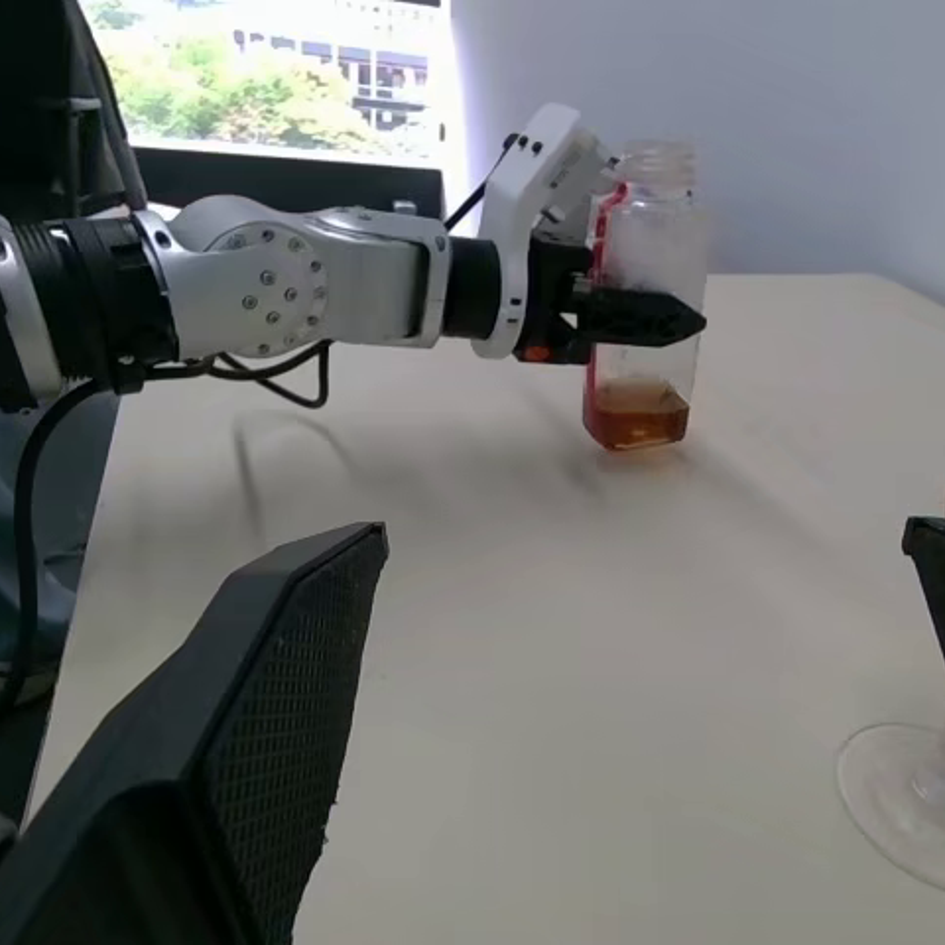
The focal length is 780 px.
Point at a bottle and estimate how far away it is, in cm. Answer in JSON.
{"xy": [648, 225], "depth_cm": 38.4}
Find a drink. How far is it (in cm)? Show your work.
Position in the image: (630, 414)
Endpoints: (585, 419), (687, 407)
Apparent span = √((687 − 585)² + (419 − 407)²) = 103 px
True span ≈ 6.1 cm
Depth = focal length × true span ÷ apparent span = 780 × 6.1 ÷ 103 = 46.2 cm
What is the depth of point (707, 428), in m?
0.516
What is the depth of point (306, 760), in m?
0.077
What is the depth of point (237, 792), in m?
0.063
